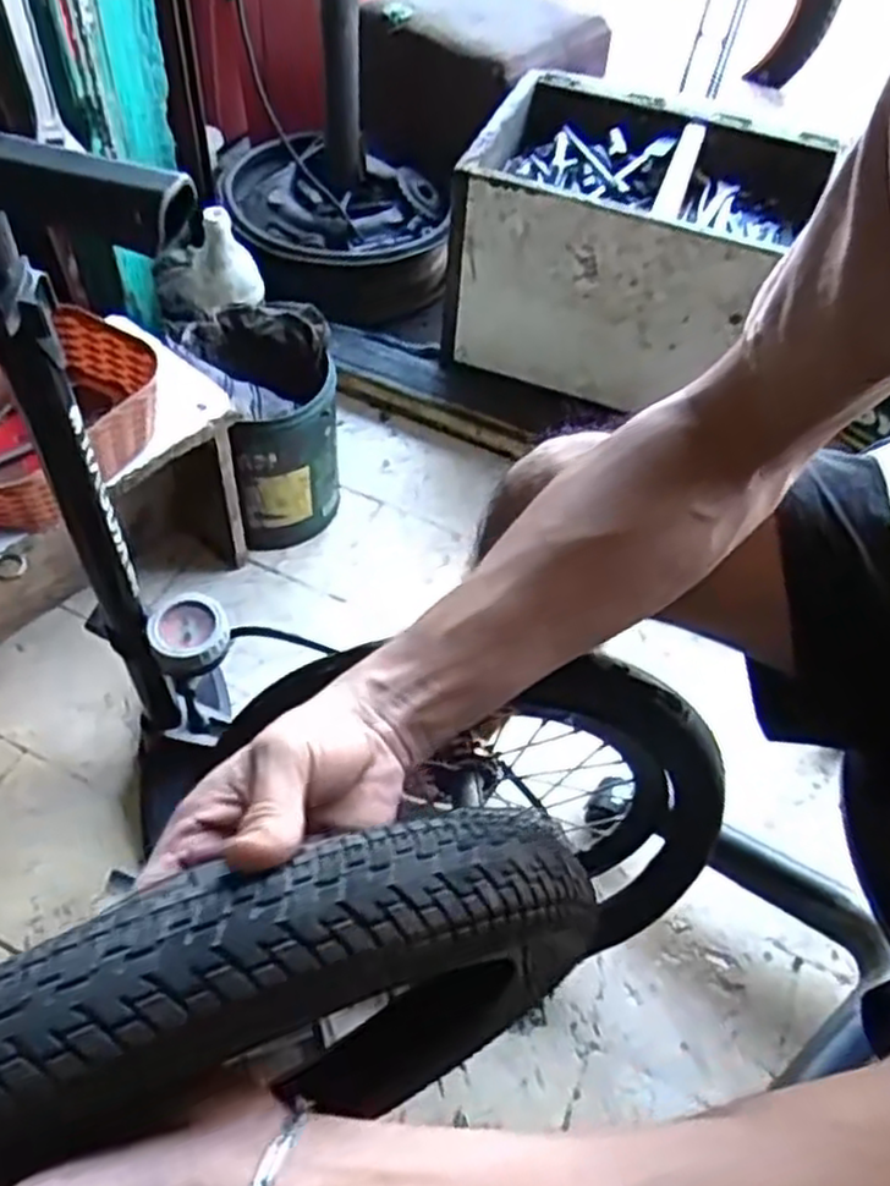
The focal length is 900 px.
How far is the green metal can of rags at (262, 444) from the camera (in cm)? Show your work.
Opposite edges: (233, 308), (322, 531)
Real size ~ 27.5 cm
Size in the image = sqrt((322 - 233)**2 + (531 - 308)**2) = 240 px
Distance = focal length * real size / size in the image = 900 * 27.5 / 240 = 103.1 cm
